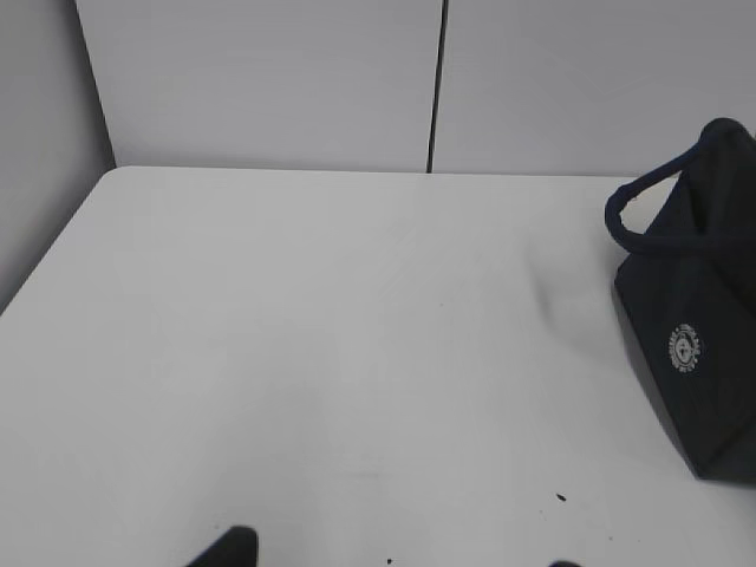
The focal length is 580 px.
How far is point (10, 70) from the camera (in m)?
0.554
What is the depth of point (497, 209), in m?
0.611
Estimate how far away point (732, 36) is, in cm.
62.3
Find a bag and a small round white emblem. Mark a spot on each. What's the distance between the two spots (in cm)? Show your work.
Bag: at (697, 320), depth ≈ 38.4 cm
Small round white emblem: at (685, 350), depth ≈ 39.7 cm
Gap across the image ≈ 2.1 cm
Depth gap = 39.7 − 38.4 = 1.3 cm
Straight-line distance = √(gap across the image² + depth gap²) = √(2.1² + 1.3²) = 2.5 cm
